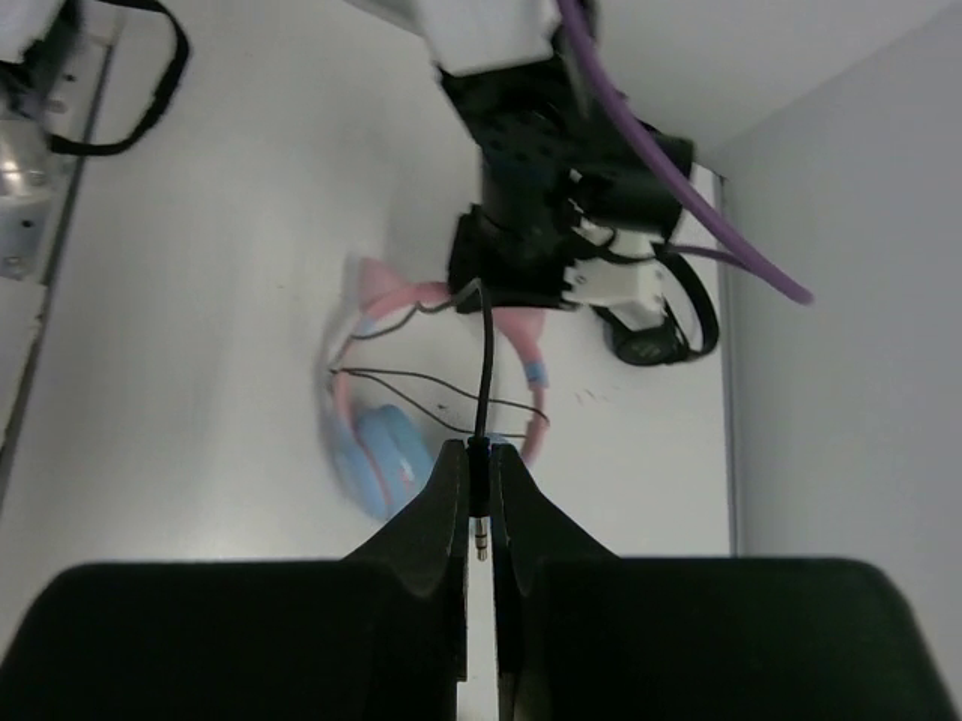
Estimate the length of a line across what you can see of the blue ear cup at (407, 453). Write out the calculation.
Real size: about 3.8 cm
Edge pixels: (376, 465), (424, 447)
Size in pixels = sqrt((424 - 376)^2 + (465 - 447)^2) = 51 px
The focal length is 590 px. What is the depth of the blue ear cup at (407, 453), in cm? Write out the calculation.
Depth = focal length * real size / size in pixels = 590 * 3.8 / 51 = 44.0 cm
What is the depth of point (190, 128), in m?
0.480
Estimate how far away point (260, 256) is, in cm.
49.0
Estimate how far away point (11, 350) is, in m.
0.390
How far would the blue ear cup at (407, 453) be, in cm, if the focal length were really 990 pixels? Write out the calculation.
Depth = focal length * real size / size in pixels = 990 * 3.8 / 51 = 73.8 cm
